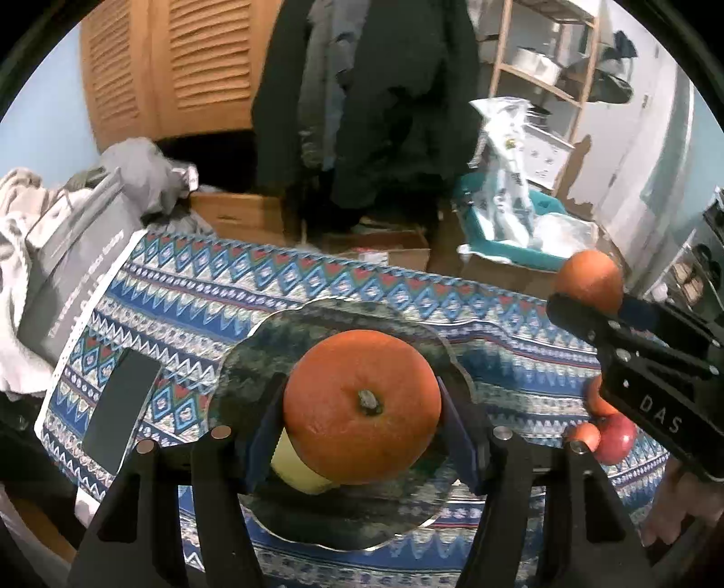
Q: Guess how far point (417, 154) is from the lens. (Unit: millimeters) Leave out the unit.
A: 541
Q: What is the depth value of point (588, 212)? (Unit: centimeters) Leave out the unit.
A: 138
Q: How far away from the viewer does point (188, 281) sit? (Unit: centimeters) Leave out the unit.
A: 34
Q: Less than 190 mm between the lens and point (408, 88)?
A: no
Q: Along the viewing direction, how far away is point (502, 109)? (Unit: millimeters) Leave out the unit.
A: 383
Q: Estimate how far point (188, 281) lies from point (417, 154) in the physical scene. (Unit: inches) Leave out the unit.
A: 20
